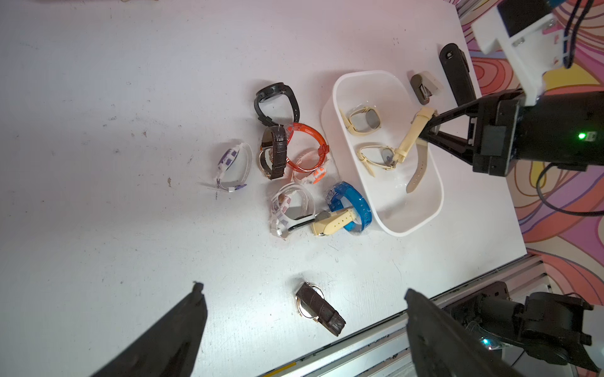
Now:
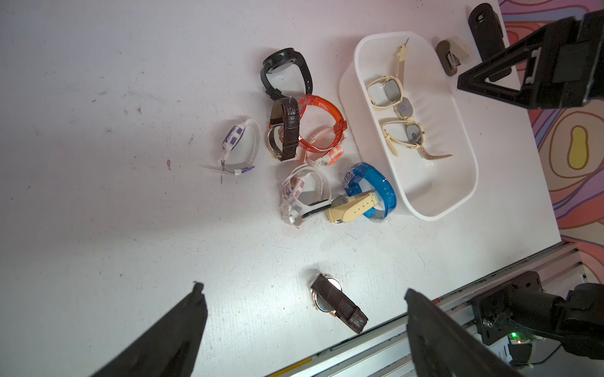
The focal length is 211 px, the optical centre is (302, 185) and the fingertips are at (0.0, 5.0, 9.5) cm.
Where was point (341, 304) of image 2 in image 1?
[321, 308]
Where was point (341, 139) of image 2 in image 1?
[324, 160]
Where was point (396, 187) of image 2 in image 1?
[369, 204]
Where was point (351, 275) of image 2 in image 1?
[333, 283]
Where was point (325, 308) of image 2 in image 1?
[308, 314]
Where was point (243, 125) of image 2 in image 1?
[237, 148]
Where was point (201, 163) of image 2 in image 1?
[199, 181]
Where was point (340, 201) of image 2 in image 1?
[323, 216]
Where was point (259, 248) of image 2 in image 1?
[249, 259]
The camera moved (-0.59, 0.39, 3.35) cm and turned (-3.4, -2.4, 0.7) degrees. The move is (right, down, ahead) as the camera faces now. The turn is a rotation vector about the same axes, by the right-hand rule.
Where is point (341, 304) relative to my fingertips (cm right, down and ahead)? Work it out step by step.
Same point in image 1: (321, 308)
Lens distortion: small
Corrected for the turn = (321, 308) rotated by (3.4, 2.4, -0.7) degrees = (331, 292)
Disparity in y = 292 - 304 = -12 px
Pixels from centre = 292 - 185 = 107 px
Depth = (focal length * move down - pixels from centre * move ahead) / disparity = (211 * 0.39 - 107 * 3.35) / (-12) = (82.29 - 358.45) / (-12) = -276.16 / (-12) = 23.0 cm
Right of the camera ≈ 4.2 cm
Down from the camera ≈ 12.1 cm
From the fingertips = (right, down, depth) - fingertips = (4.2, 12.1, 23.0) - (0.0, 5.0, 9.5) = (4.2, 7.1, 13.5) cm
Between the fingers? no
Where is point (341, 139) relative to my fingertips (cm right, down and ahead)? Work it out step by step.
Same point in image 1: (324, 160)
Lens distortion: small
Corrected for the turn = (324, 160) rotated by (3.4, 2.4, -0.7) degrees = (333, 147)
Disparity in x = 333 - 341 = -8 px, too small to triangulate
Depth by eye ≈ 29.2 cm
Right of the camera ≈ 5.4 cm
Down from the camera ≈ -6.0 cm
From the fingertips = (right, down, depth) - fingertips = (5.4, -6.0, 29.2) - (0.0, 5.0, 9.5) = (5.4, -11.0, 19.7) cm
Between the fingers? no
